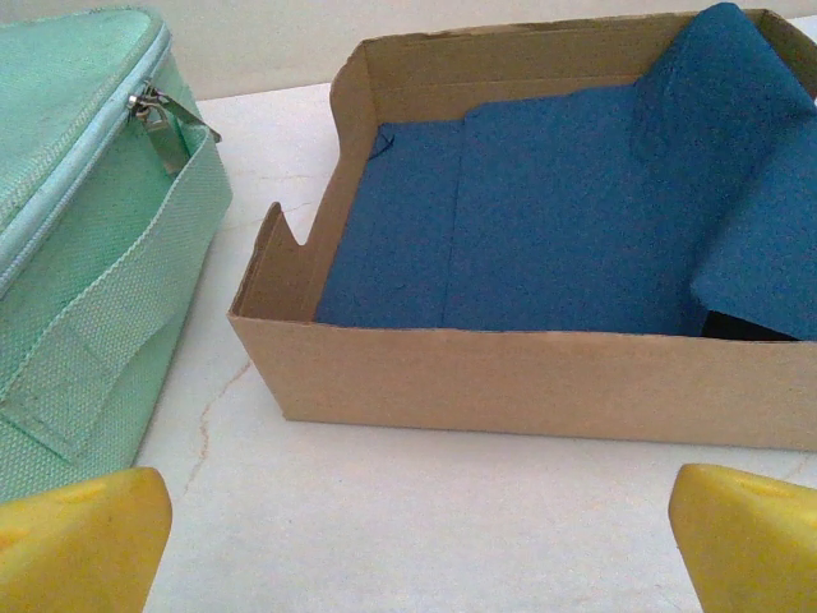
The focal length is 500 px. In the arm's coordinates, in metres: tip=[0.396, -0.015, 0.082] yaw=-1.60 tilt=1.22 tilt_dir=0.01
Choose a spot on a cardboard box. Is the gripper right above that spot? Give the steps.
Cardboard box: at (559, 383)
Spot straight below the gripper: (441, 593)
Gap right in the picture ≈ 0.038 m
Gap up in the picture ≈ 0.042 m
Picture right, in the arm's axes = (cos(yaw), sin(yaw)) = (cos(-1.60), sin(-1.60)) = (-0.029, -1.000)
Picture up, in the arm's axes = (-sin(yaw), cos(yaw)) = (1.000, -0.029)
Move = gap right × picture right + gap up × picture up = 0.038 × (-0.029, -1.000) + 0.042 × (1.000, -0.029) = (0.041, -0.039) m
New position = tip + move = (0.396, -0.015) + (0.041, -0.039) = (0.437, -0.054) m
Length of the move = √(0.041² + (-0.039)²) = 0.057 m
Lined up (within 0.02 m)? 0.057 ≥ 0.02, so no
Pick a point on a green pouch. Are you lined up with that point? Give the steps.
Green pouch: at (115, 188)
Spot straight below the gripper: (441, 593)
Gap right in the picture ≈ -0.105 m
Gap up in the picture ≈ 0.112 m
Picture right, in the arm's axes = (cos(yaw), sin(yaw)) = (cos(-1.60), sin(-1.60)) = (-0.029, -1.000)
Picture up, in the arm's axes = (-sin(yaw), cos(yaw)) = (1.000, -0.029)
Move = gap right × picture right + gap up × picture up = -0.105 × (-0.029, -1.000) + 0.112 × (1.000, -0.029) = (0.115, 0.102) m
New position = tip + move = (0.396, -0.015) + (0.115, 0.102) = (0.511, 0.087) m
Length of the move = √(0.115² + 0.102²) = 0.154 m
Lined up (within 0.02 m)? 0.154 ≥ 0.02, so no
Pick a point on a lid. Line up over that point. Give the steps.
Lid: at (64, 64)
Spot straight below the gripper: (441, 593)
Gap right in the picture ≈ -0.149 m
Gap up in the picture ≈ 0.184 m
Picture right, in the arm's axes = (cos(yaw), sin(yaw)) = (cos(-1.60), sin(-1.60)) = (-0.029, -1.000)
Picture up, in the arm's axes = (-sin(yaw), cos(yaw)) = (1.000, -0.029)
Move = gap right × picture right + gap up × picture up = -0.149 × (-0.029, -1.000) + 0.184 × (1.000, -0.029) = (0.188, 0.144) m
New position = tip + move = (0.396, -0.015) + (0.188, 0.144) = (0.584, 0.129) m
Length of the move = √(0.188² + 0.144²) = 0.237 m
Lined up to begin with (within 0.02 m)? 0.237 ≥ 0.02, so no
